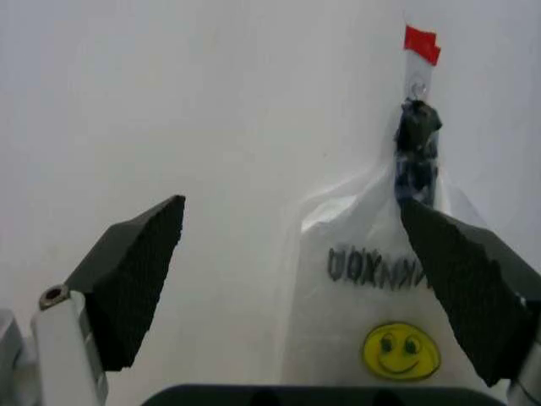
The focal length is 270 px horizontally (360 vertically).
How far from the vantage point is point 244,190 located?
363mm

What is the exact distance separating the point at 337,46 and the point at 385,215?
0.18 metres

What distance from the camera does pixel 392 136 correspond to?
0.39m

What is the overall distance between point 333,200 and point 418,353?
20.2cm

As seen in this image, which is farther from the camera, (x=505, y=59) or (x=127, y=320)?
(x=505, y=59)

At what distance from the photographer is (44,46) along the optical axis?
30.7 cm

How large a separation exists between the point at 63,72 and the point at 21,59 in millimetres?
42

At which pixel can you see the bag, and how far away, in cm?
(380, 321), 38.0 cm

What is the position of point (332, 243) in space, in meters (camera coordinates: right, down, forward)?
(0.084, 0.039, 0.360)

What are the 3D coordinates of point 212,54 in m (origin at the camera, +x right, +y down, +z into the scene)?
(-0.070, -0.139, 0.340)

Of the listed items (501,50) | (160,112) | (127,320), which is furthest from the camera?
(501,50)

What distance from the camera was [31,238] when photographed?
1.054 feet

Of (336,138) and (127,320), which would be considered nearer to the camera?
(127,320)

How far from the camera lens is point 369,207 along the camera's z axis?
14.72 inches

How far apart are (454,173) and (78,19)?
0.53 m

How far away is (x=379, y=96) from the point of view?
0.39 metres

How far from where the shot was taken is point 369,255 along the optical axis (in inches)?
14.77

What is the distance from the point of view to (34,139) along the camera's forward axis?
1.026 feet
